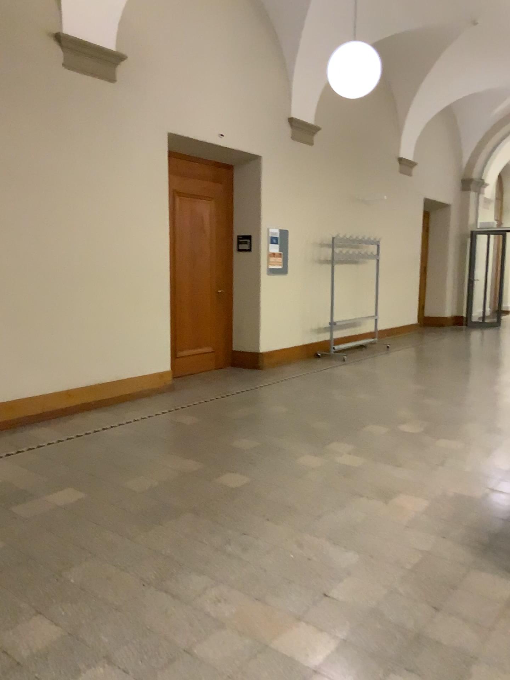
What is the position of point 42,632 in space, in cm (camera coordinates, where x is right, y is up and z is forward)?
(-76, -108, 204)

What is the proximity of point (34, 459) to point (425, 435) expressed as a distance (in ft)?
9.37

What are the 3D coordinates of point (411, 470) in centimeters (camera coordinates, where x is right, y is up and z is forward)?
(102, -89, 366)

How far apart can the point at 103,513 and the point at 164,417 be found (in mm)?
1887

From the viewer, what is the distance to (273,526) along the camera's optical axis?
2.88m

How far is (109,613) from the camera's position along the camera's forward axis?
2156 mm

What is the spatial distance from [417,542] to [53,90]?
4436 millimetres

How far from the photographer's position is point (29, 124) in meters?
4.63

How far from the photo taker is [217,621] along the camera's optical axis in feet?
6.93

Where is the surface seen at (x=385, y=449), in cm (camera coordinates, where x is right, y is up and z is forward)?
(94, -84, 406)

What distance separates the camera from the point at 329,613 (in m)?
2.17

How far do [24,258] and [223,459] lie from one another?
7.94ft

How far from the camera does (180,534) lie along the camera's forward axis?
2789 mm

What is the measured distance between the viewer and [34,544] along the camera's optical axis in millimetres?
2670

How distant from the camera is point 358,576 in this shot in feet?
7.95

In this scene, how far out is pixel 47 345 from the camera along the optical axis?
4887mm

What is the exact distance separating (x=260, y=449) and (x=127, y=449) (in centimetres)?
95

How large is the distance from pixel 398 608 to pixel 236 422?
2651 mm
